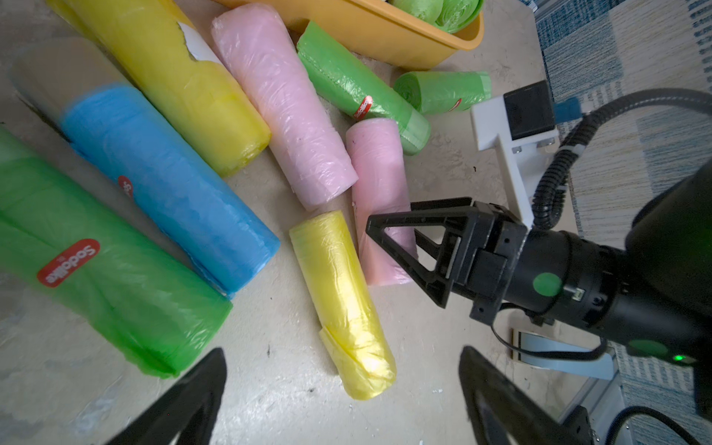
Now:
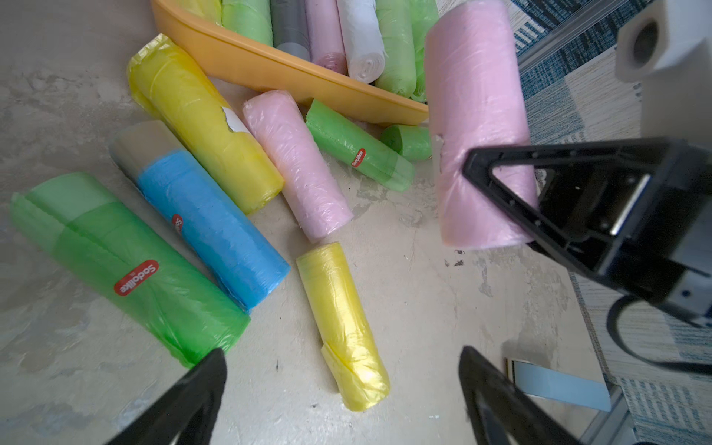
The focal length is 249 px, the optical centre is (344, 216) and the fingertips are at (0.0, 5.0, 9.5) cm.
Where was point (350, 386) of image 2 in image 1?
[353, 375]
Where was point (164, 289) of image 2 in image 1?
[110, 277]
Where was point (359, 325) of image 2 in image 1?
[364, 308]
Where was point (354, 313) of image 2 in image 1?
[358, 295]
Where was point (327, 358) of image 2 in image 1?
[326, 342]
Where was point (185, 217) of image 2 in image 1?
[135, 181]
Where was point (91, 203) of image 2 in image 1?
out of view
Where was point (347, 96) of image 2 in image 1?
[353, 18]
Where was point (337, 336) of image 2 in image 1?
[338, 321]
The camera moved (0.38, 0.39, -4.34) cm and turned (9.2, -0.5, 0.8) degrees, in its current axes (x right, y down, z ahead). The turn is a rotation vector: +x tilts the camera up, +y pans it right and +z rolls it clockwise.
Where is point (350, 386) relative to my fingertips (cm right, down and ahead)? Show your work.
Same point in image 1: (353, 375)
Lens distortion: small
Corrected for the turn = (353, 375) rotated by (-9.2, 0.5, -0.8) degrees = (359, 438)
Parallax in y = 438 - 386 = 52 px
Pixels from centre = 438 - 216 = 222 px
Depth = (focal length * move down - pixels from centre * move ahead) / parallax = (249 * 0.39 - 222 * (-4.34)) / 52 = (97.11 - (-963.48)) / 52 = 1060.59 / 52 = 20.4 cm
Right of the camera ~ 0.5 cm
Down from the camera ~ 13.1 cm
From the fingertips = (right, down, depth) - fingertips = (0.5, 13.1, 20.4) - (0.0, 5.0, 9.5) = (0.5, 8.1, 10.9) cm
Between the fingers? no
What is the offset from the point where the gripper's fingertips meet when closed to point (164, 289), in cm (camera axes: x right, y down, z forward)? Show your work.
Same point in image 1: (110, 277)
Lens distortion: small
Corrected for the turn = (110, 277) rotated by (-9.2, 0.5, -0.8) degrees = (102, 324)
Parallax in x = 102 - 164 = -62 px
Pixels from centre = 102 - 344 = -242 px
Depth = (focal length * move right - pixels from centre * move ahead) / parallax = (249 * 0.38 - (-242) * (-4.34)) / (-62) = (94.62 - 1050.28) / (-62) = -955.66 / (-62) = 15.4 cm
Right of the camera ~ -11.1 cm
Down from the camera ~ 4.2 cm
From the fingertips = (right, down, depth) - fingertips = (-11.1, 4.2, 15.4) - (0.0, 5.0, 9.5) = (-11.1, -0.8, 5.9) cm
Between the fingers? no
